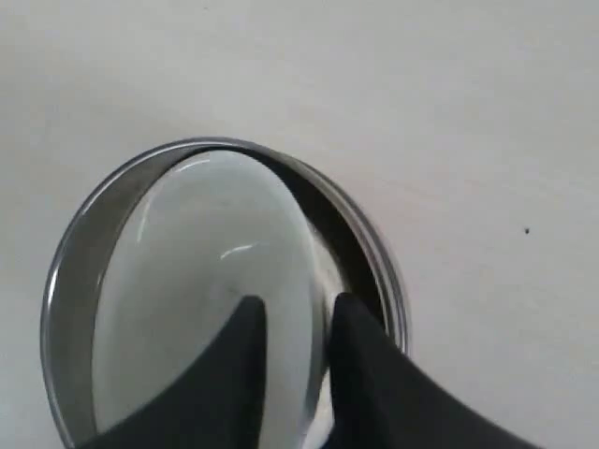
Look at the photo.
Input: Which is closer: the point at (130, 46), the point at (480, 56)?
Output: the point at (480, 56)
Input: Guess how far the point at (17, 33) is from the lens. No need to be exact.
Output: 0.31 m
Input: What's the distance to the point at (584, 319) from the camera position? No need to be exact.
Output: 0.18 m
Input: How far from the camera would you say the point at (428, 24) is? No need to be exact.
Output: 0.22 m
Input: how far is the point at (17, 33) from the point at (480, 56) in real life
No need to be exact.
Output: 0.30 m
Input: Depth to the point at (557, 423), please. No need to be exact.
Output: 0.18 m
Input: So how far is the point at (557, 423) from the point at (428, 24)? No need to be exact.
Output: 0.18 m
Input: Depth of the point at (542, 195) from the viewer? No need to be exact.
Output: 0.19 m
